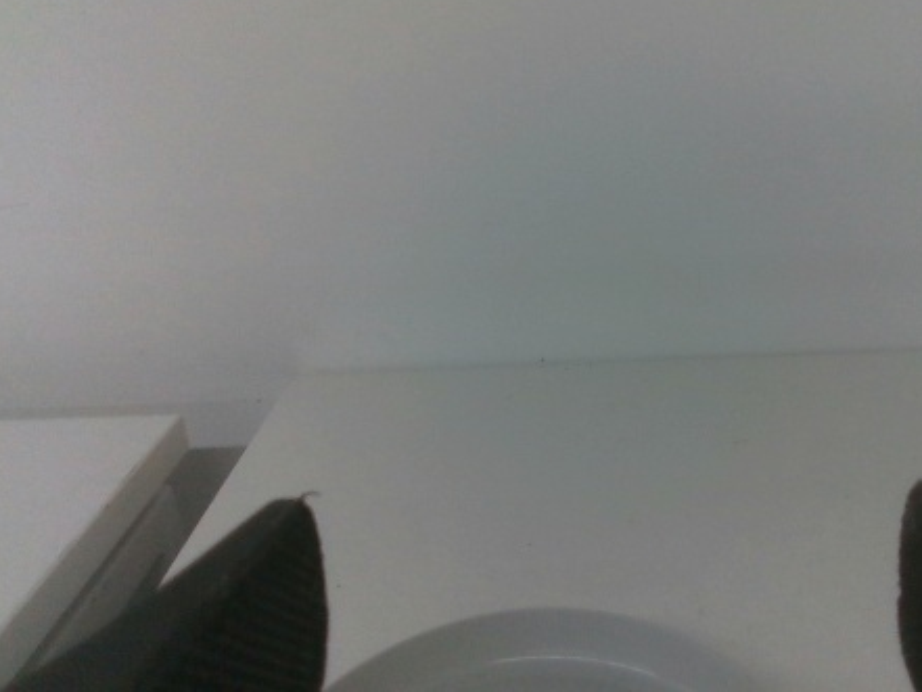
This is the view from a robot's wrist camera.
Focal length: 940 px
The gripper needs to line up with the grey-blue bowl seen at (519, 655); what side-to-side move does that take? Answer in centimetres. 2.9 cm left.
Measured only along the gripper's pointing direction, how far away from the fingertips is the grey-blue bowl seen at (519, 655)? Answer in centimetres. Around 20.4 cm.
